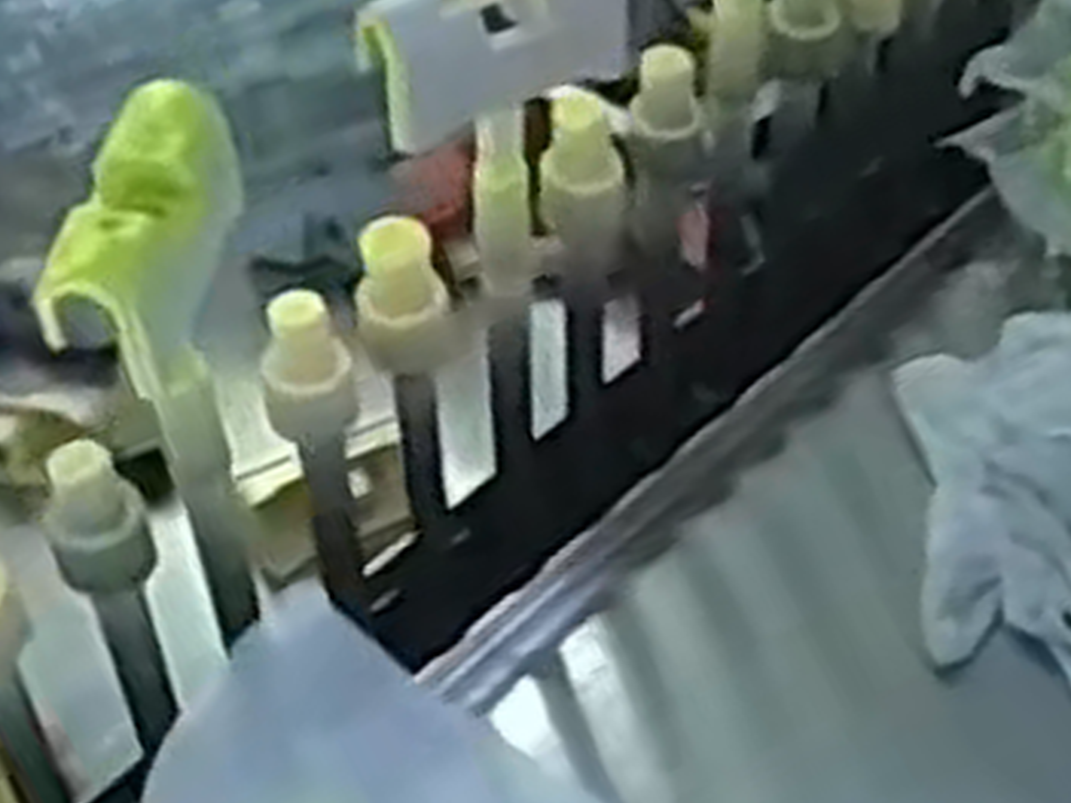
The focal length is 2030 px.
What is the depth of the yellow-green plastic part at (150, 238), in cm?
51.4
